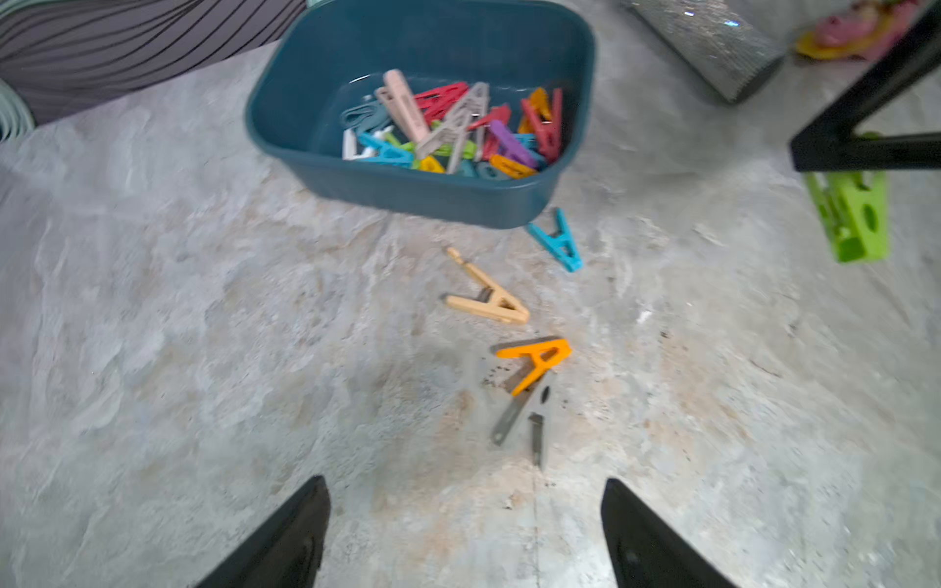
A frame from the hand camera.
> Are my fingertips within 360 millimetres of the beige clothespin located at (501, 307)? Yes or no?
yes
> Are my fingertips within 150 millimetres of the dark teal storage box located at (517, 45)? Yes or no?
no
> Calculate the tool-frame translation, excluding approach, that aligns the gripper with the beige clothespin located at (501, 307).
right: 27 millimetres / down: 24 millimetres
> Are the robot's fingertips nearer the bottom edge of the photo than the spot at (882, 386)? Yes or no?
yes
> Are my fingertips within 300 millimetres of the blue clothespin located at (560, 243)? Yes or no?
yes
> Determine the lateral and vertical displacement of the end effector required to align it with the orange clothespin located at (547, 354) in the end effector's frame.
right: 56 millimetres / down: 44 millimetres
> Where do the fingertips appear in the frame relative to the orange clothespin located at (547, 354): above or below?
below
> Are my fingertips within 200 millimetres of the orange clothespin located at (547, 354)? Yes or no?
yes
